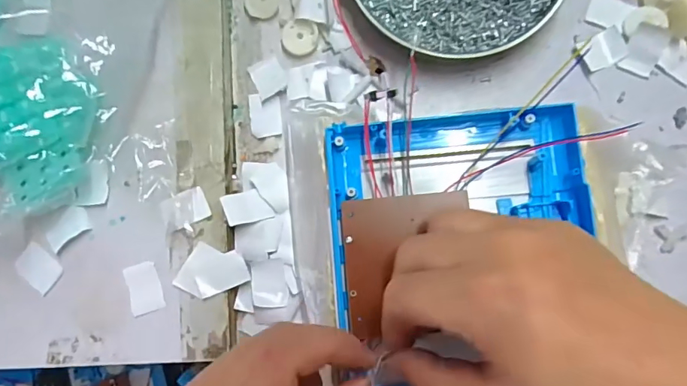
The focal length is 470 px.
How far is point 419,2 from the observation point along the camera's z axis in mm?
298

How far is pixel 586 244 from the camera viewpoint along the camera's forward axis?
0.184m

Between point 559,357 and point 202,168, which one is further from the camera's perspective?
point 202,168

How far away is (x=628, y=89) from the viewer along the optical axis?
28.8cm

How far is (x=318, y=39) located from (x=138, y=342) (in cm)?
21.7

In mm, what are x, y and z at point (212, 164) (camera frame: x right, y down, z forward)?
(-80, -17, 286)

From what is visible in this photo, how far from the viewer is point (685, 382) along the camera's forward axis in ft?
0.486

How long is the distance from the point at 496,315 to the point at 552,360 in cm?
2.2

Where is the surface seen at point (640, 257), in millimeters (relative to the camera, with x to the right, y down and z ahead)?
(175, 38, 273)

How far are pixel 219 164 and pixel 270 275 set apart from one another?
75 mm

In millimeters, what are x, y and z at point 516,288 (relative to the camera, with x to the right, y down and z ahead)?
(59, 33, 157)

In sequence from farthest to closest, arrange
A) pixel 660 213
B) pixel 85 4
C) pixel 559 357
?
pixel 85 4 → pixel 660 213 → pixel 559 357

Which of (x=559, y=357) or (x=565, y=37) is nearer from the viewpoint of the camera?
(x=559, y=357)

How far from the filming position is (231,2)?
0.314 metres

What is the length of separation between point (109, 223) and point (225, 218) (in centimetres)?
7.4

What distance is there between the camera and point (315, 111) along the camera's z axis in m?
0.271

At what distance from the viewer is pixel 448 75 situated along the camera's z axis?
29.9cm

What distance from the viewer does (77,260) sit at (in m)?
0.285

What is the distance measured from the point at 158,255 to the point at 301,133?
0.369 feet

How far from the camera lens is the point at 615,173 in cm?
27.0

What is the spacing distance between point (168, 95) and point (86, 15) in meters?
0.078

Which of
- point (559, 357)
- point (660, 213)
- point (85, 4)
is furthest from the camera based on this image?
point (85, 4)
